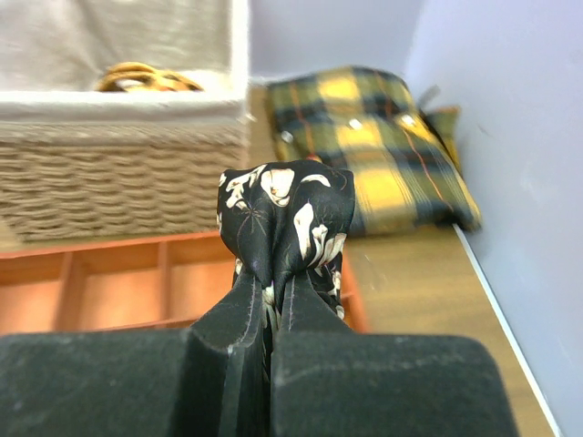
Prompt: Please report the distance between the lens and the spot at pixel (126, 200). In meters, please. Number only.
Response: 0.357

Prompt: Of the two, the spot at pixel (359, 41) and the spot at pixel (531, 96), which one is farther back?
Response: spot at pixel (359, 41)

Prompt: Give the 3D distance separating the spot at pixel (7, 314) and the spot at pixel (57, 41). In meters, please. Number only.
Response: 0.342

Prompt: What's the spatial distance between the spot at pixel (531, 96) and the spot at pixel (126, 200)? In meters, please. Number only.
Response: 0.434

